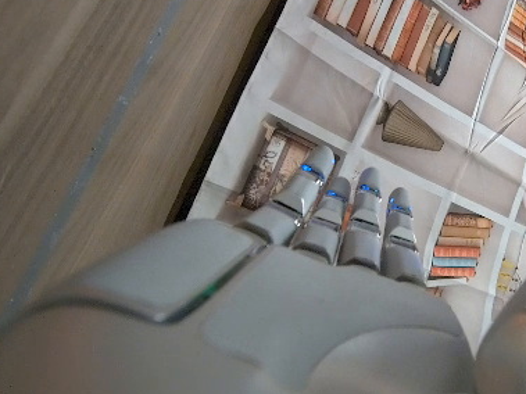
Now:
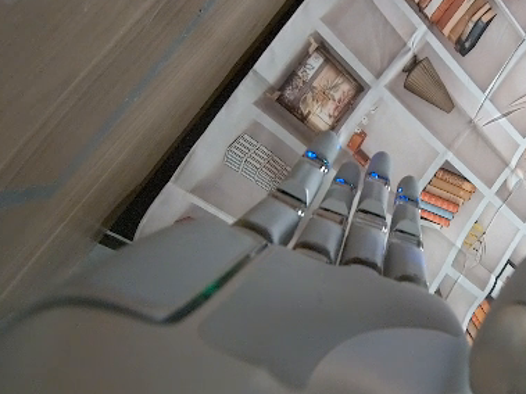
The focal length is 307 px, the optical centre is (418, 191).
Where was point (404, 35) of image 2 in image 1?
[368, 85]
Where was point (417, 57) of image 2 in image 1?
[388, 104]
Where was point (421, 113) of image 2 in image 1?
[409, 161]
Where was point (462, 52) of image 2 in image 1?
[436, 81]
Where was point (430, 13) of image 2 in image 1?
[390, 52]
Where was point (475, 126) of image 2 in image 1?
[472, 155]
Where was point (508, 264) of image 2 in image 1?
out of view
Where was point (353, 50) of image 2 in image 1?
[315, 120]
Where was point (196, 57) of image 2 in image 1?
[118, 199]
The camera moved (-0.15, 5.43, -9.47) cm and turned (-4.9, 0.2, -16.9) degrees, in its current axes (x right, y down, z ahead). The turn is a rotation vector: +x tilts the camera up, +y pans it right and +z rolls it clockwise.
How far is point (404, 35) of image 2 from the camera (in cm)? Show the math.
In image 1: (368, 85)
Lens distortion: small, but non-square pixels can throw off triangulation
Depth by eye ≈ 62.3 cm
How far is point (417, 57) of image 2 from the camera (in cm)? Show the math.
In image 1: (388, 104)
Lens distortion: small, but non-square pixels can throw off triangulation
Depth by eye ≈ 63.9 cm
